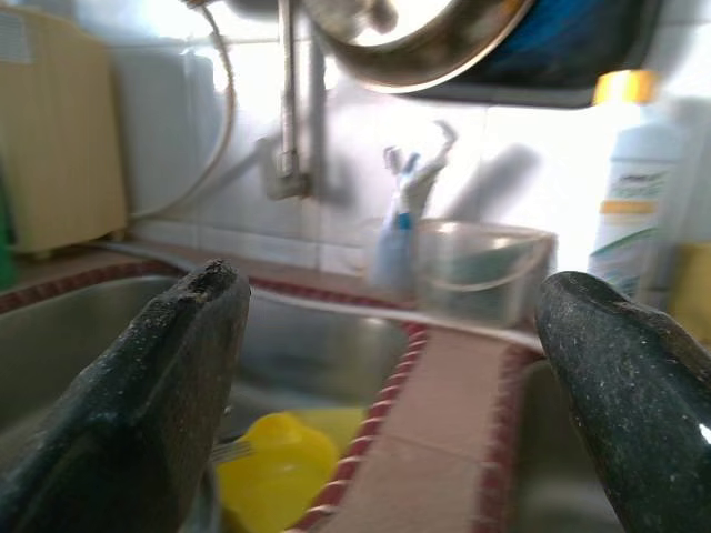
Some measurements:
The point at [707, 199] is at a depth of 40 cm.
The estimated depth of the point at [354, 250] from the camera is 55 cm.
The distance between the lens and the point at [334, 92] is 51 cm.
The camera sees the point at [62, 123] at a depth of 54 cm.
